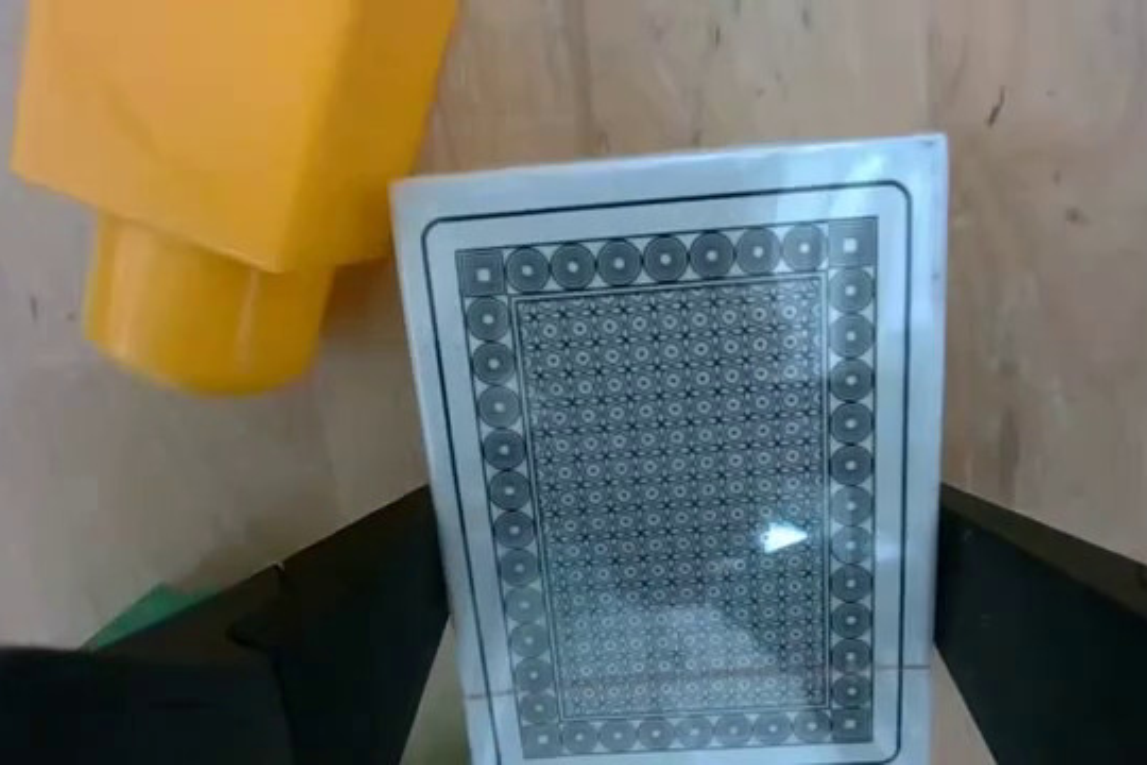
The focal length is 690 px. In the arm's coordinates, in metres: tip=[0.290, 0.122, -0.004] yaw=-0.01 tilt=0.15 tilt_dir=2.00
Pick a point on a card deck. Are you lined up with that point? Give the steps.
Card deck: pixel (685, 445)
Going straight down, the gripper lands at: (677, 506)
Offset right in the image ≈ 0.000 m
Offset up in the image ≈ 0.016 m
Image right, in the arm's axes = (cos(yaw), sin(yaw)) = (cos(-0.01), sin(-0.01)) = (1.000, -0.010)
Image up, in the arm's axes = (-sin(yaw), cos(yaw)) = (0.010, 1.000)
Move = offset right × image right + offset up × image up = 0.000 × (1.000, -0.010) + 0.016 × (0.010, 1.000) = (0.000, 0.016) m
New position = tip + move = (0.290, 0.122) + (0.000, 0.016) = (0.290, 0.138) m
Length of the move = √(0.000² + 0.016²) = 0.016 m
Lined up (within 0.02 m)? 0.016 < 0.02, so yes
